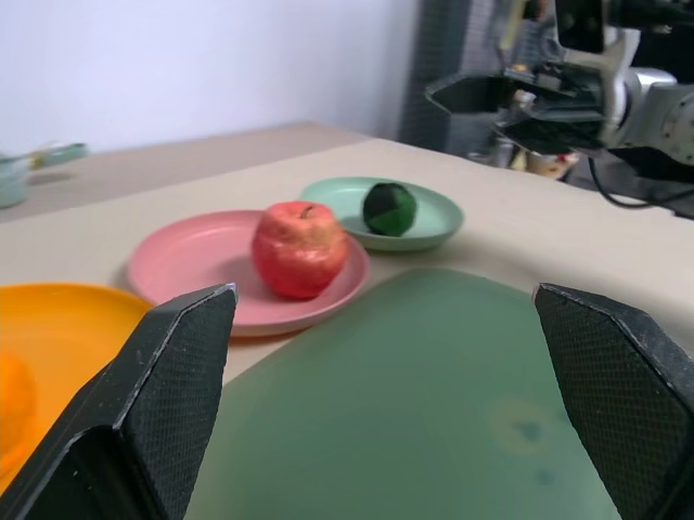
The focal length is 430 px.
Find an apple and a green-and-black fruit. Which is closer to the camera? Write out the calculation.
Apple: at (299, 248), depth ≈ 31.8 cm
Green-and-black fruit: at (388, 210), depth ≈ 43.6 cm
Depths: 31.8 < 43.6
Closer to the camera: apple
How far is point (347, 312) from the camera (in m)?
0.33
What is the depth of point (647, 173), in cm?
30.6
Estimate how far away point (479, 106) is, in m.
0.31
